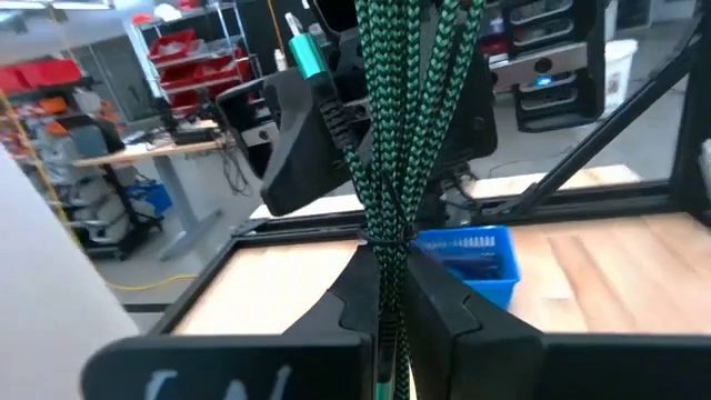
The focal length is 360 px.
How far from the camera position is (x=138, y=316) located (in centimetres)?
203.7

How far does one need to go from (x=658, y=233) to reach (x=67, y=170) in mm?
3070

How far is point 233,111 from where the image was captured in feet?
0.65

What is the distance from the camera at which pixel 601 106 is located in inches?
6.12

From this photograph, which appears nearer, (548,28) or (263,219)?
(548,28)

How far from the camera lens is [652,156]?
7.949 feet

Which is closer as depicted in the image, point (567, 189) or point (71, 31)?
point (567, 189)

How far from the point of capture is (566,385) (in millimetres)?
36

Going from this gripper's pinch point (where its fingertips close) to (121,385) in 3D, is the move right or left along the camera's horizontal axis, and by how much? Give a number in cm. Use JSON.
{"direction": "left", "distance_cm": 3.4}

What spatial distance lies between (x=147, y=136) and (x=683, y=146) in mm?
2632

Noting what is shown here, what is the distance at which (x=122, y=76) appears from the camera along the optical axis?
13.345 feet

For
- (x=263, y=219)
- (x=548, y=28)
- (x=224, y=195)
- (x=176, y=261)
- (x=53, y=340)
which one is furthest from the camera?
(x=224, y=195)

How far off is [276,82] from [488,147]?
10.1 cm

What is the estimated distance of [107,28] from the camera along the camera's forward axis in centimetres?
380.5

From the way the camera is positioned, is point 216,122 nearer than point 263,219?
No

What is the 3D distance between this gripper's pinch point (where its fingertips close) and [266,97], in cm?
11.7

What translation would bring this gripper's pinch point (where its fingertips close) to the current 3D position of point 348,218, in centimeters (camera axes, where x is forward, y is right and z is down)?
(56.7, -2.9, 0.9)

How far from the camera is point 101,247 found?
8.820 ft

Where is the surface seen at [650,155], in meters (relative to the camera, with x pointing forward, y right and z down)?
(2.449, 2.009, -0.332)

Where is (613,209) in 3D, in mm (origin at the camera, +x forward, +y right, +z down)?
(537, 385, 9)

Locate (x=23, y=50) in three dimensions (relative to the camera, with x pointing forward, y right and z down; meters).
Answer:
(3.343, -3.133, -1.429)

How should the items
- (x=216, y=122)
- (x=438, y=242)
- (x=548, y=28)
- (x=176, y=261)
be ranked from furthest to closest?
(x=176, y=261)
(x=216, y=122)
(x=438, y=242)
(x=548, y=28)

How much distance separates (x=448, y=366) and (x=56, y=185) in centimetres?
315.5

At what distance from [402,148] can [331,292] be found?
1.54 inches

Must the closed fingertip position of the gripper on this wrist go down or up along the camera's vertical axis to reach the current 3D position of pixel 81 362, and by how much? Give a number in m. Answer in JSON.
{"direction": "down", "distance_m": 0.062}

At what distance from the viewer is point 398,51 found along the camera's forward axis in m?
0.08
